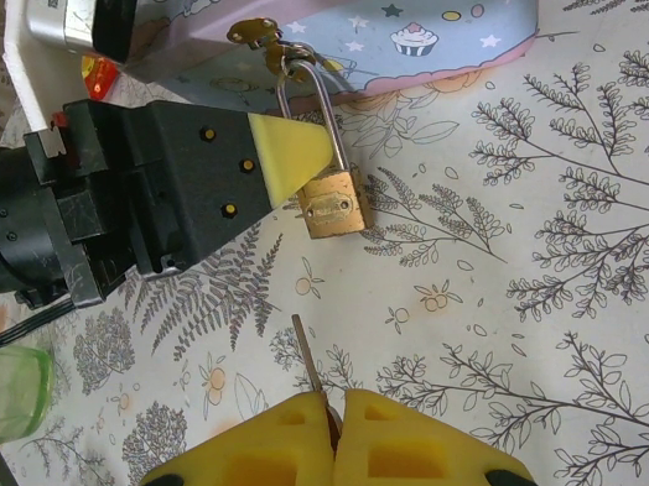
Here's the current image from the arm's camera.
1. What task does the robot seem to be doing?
Unlocking a padlock on a box
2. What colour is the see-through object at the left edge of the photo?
Light green
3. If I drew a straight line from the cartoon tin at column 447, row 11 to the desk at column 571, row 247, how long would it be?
0.087 m
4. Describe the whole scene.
A black robot gripper with a yellow tip is at a padlock hanging from the latch of a pastel printed box. In the foreground, yellow gripper fingers hold a thin metal item pointing towards the lock. Everything sits over a pale surface printed with leaves, branches and small orange fruit.
